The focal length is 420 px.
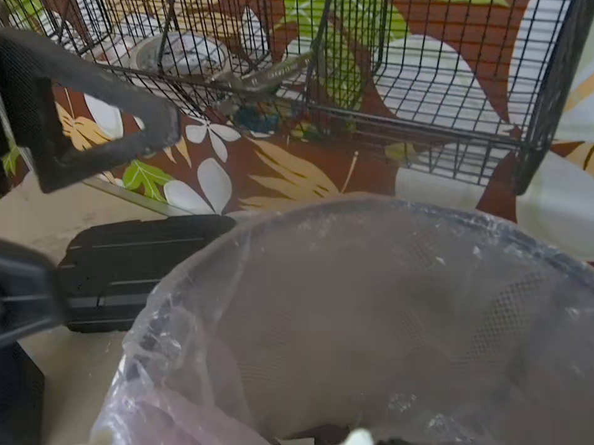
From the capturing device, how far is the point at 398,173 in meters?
0.476

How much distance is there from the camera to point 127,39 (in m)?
0.502

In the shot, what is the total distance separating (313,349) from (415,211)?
0.126 m

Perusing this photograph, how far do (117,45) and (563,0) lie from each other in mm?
458

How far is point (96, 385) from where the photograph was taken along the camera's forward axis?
46.5 cm

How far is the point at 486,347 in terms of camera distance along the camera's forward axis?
28.5 centimetres

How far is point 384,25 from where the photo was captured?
14.94 inches

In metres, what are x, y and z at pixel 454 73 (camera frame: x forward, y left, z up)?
(0.387, -0.126, 0.116)

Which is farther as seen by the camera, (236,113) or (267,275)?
(236,113)

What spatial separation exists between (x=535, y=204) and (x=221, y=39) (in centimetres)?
34.0

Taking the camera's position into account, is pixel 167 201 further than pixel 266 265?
Yes

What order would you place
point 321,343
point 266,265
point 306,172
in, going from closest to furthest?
1. point 266,265
2. point 321,343
3. point 306,172

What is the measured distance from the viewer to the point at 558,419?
247 millimetres

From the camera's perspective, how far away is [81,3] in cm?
49.9

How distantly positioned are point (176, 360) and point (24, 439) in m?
0.321

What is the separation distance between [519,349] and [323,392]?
0.153 metres

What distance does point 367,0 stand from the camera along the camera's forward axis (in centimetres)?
37.1

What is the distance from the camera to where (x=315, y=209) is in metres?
0.263

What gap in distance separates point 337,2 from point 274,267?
0.242m

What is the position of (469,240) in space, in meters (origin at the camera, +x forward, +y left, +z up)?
(0.254, -0.090, -0.009)

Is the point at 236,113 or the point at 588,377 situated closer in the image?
the point at 588,377

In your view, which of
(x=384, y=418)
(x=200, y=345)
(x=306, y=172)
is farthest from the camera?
(x=306, y=172)

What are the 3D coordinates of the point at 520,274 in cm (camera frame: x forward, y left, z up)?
(24.5, -11.1, -2.5)
